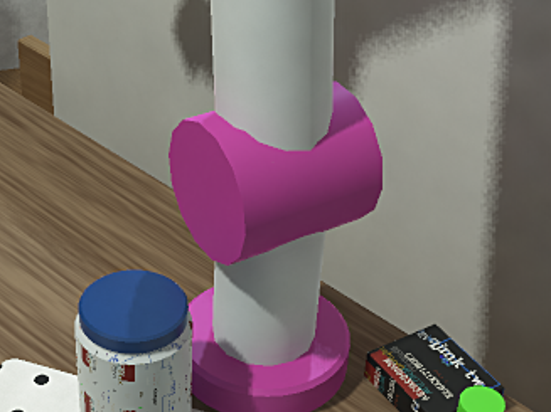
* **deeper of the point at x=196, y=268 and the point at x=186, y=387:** The point at x=196, y=268.
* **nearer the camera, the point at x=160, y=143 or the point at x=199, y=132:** The point at x=199, y=132.
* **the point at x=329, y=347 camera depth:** 0.97 m.
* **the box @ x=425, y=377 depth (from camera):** 0.96 m.
